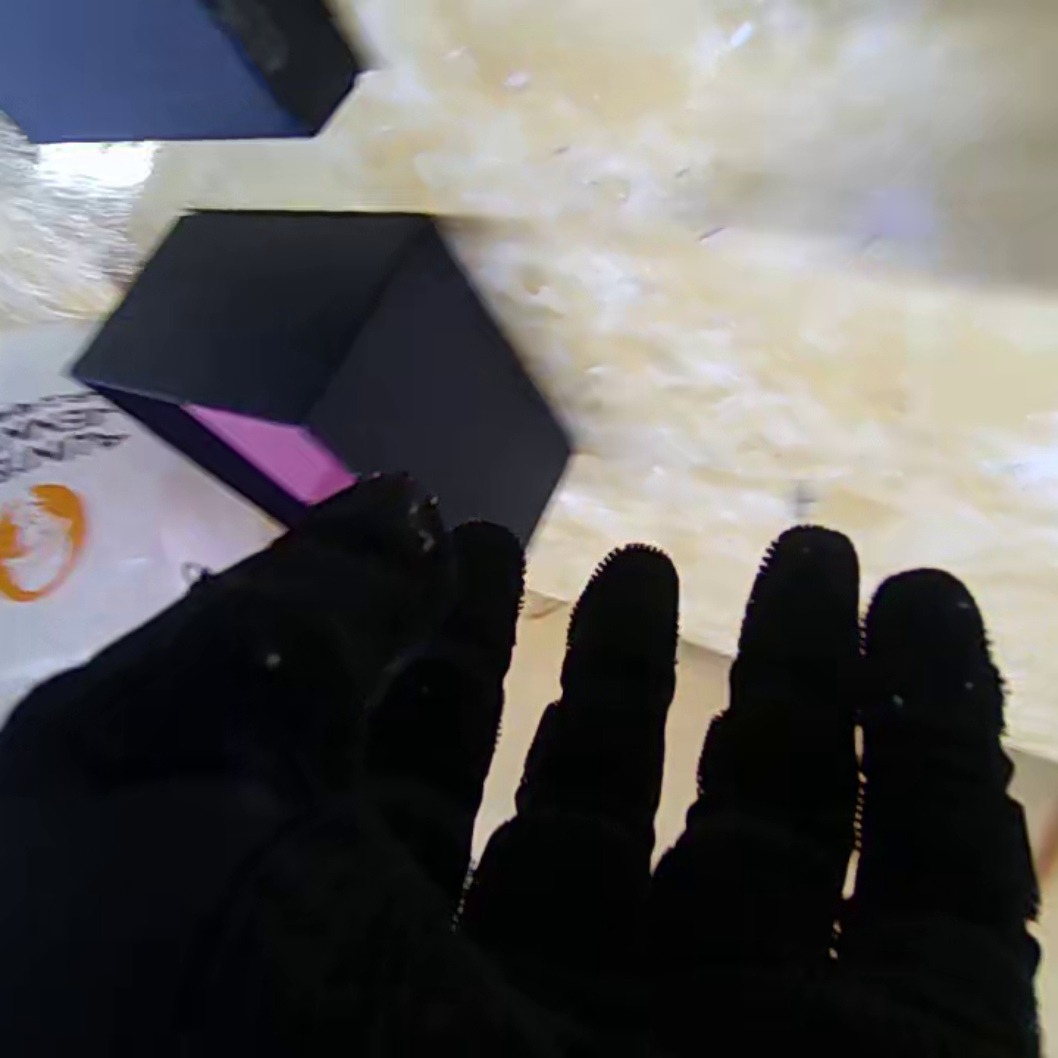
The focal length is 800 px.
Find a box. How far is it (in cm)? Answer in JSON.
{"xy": [303, 350], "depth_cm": 22.9}
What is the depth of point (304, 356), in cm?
22.7
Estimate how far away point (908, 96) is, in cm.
13.9
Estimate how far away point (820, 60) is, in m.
0.141
